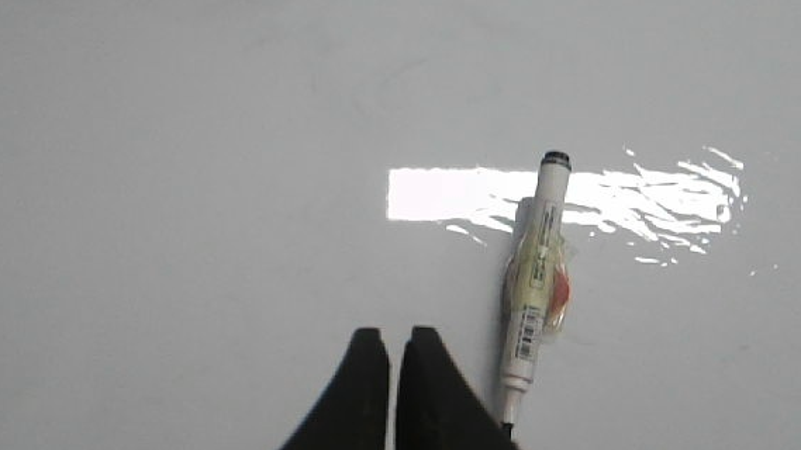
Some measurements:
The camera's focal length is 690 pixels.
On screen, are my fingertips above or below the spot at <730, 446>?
above
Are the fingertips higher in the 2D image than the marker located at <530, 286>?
no
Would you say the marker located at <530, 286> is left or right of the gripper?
right
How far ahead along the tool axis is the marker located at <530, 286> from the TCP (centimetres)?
18.0 cm
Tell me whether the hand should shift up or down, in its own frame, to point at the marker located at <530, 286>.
down
